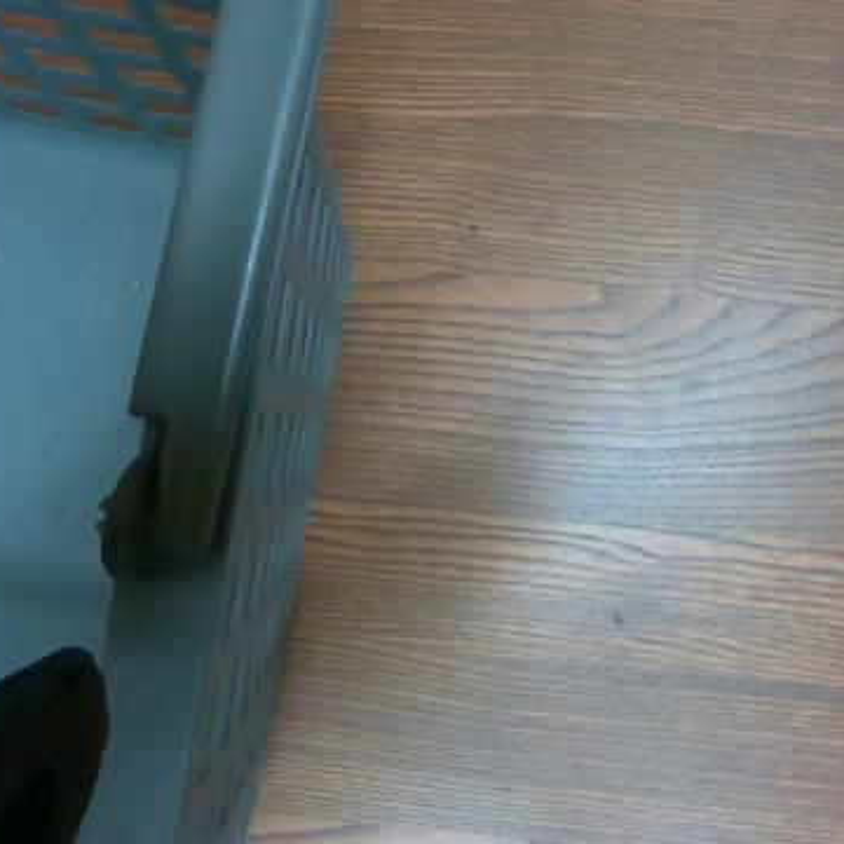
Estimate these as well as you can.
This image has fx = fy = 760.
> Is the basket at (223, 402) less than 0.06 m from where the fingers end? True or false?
False.
